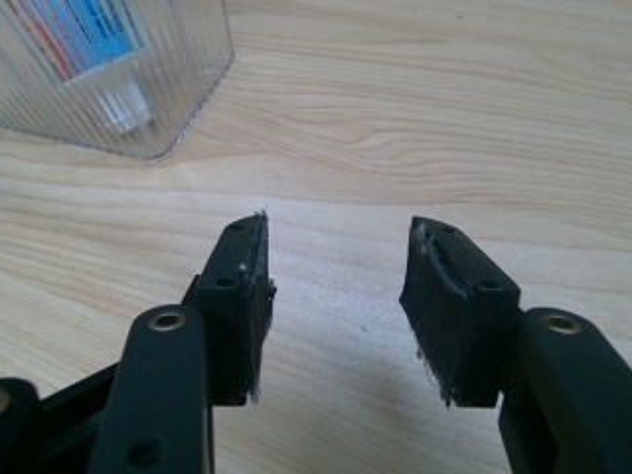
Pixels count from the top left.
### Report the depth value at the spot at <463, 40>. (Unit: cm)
21.4

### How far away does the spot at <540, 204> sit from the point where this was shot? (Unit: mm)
159

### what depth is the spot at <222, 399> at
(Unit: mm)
81

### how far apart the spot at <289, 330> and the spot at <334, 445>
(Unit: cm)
3.6

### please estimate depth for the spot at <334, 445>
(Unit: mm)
119

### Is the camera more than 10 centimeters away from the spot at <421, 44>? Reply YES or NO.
YES

